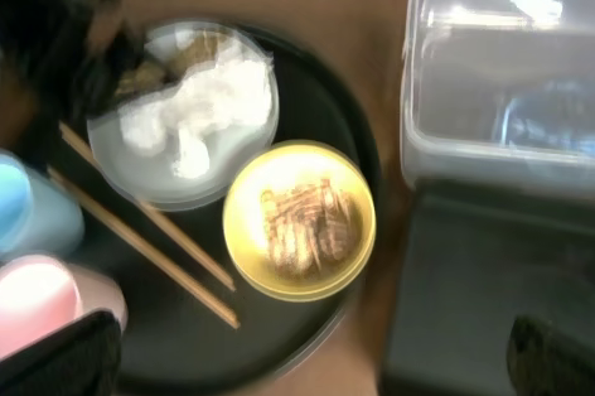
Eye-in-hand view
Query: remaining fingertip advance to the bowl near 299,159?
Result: Approx. 25.5cm.
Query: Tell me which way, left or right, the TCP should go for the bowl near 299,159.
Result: Left.
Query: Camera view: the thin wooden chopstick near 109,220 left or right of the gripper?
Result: Left.
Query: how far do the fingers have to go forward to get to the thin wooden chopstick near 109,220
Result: Approx. 26.2cm.
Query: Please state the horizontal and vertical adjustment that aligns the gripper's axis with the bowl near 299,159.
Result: 1.2cm left, 5.5cm down.
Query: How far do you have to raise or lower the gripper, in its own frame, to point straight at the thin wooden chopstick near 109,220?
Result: 12.0cm down.
